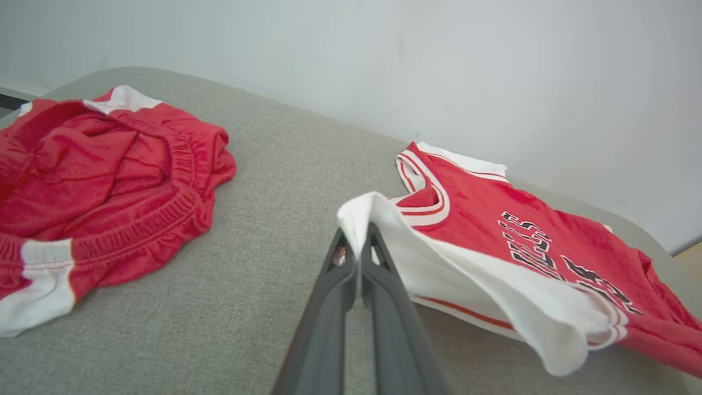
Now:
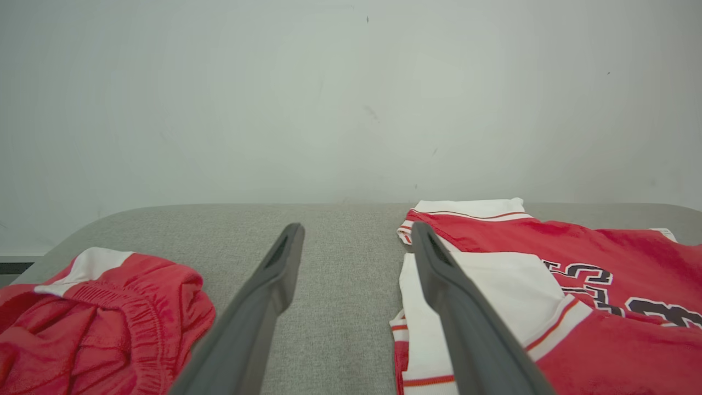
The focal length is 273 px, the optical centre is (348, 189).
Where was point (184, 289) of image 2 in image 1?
[218, 138]
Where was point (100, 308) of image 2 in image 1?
[142, 133]
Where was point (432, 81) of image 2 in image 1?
[469, 34]
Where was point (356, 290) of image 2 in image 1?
[352, 188]
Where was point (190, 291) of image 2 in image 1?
[220, 143]
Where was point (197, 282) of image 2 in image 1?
[225, 140]
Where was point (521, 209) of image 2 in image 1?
[502, 174]
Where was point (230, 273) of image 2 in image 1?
[248, 145]
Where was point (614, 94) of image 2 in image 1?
[624, 108]
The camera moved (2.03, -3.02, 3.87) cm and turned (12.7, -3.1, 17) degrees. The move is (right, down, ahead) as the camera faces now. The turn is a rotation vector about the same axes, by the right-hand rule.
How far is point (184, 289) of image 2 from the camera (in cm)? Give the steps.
Match in image 1: (218, 138)
Lens distortion: small
With the camera's turn undone = (218, 138) rotated by (-12.7, 3.1, -17) degrees = (236, 236)
Disparity in y = 236 - 289 = -53 px
Pixels from centre = 236 - 189 = 47 px
Depth = (focal length × move down - pixels from centre × move ahead) / disparity = (273 × (-3.02) - 47 × 3.87) / (-53) = (-824.46 - 181.89) / (-53) = -1006.35 / (-53) = 19.0 cm
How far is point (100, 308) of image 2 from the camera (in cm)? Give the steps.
Match in image 1: (142, 133)
Lens distortion: too large to triangulate
Depth ≈ 17.6 cm
